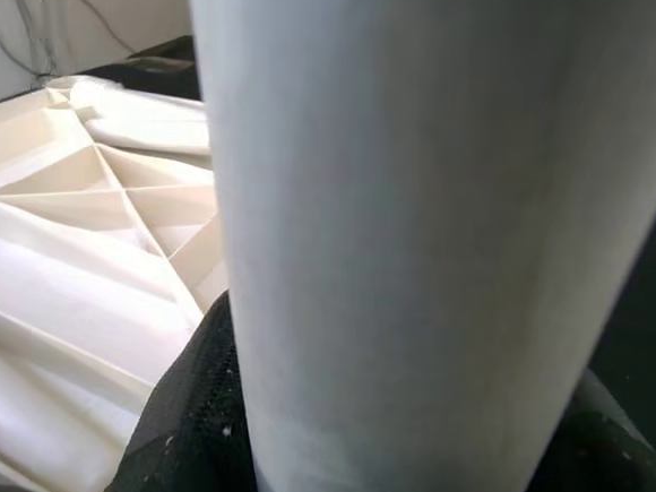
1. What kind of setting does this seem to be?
Indoors, near a pale wall
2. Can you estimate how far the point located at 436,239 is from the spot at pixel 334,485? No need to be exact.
About 4 centimetres.
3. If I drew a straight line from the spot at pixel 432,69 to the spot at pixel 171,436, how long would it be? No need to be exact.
That's roughly 5 centimetres.
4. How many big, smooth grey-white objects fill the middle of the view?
There is one.
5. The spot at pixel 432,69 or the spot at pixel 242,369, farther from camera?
The more distant is the spot at pixel 242,369.
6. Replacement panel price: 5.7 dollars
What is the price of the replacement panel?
The replacement panel costs 5.7 dollars.
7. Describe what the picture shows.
A smooth grey-white object fills much of the close-up view between dark gripper parts, with a cream-coloured ribbed panel behind it on the left.
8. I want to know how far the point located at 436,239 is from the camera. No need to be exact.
Somewhere near 5 centimetres.
